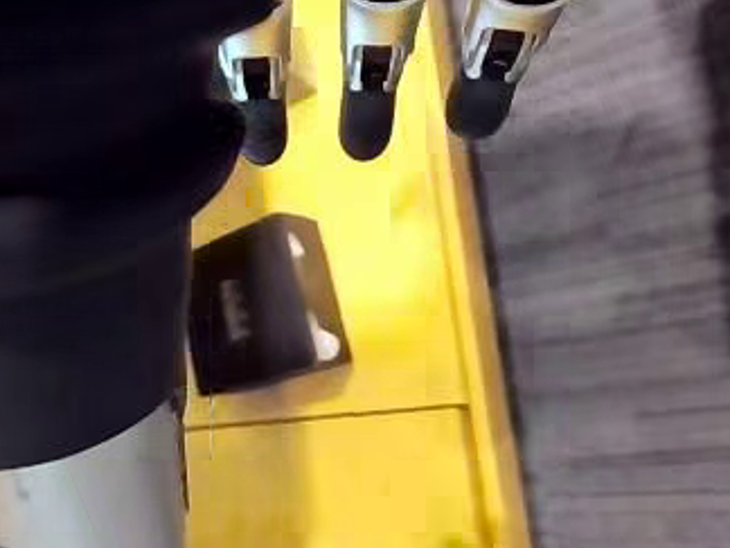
[request] Verify: the spot at pixel <670, 434> has smaller depth from the camera than the spot at pixel <244, 517>. (Y/N)
[reply] N.
[request] Verify: the spot at pixel <309, 440> has smaller depth from the camera than the spot at pixel <638, 43>. (Y/N)
[reply] Y.
[request] Verify: the spot at pixel <683, 517> has smaller depth from the camera than the spot at pixel <444, 158>. (Y/N)
[reply] N.
[request] What distance separates the spot at pixel <244, 517> from the spot at pixel <661, 100> (centimetres)? Leave out the unit.
[reply] 48.1
[request] Distance of the spot at pixel <661, 100> from the lens (centimetres)? Leave out the unit.
[reply] 62.1
